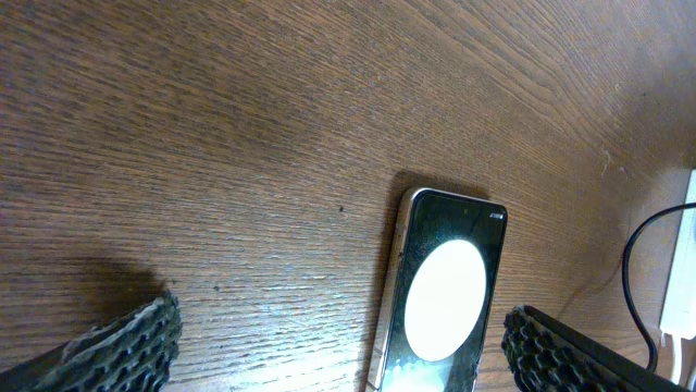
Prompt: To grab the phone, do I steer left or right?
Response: Right

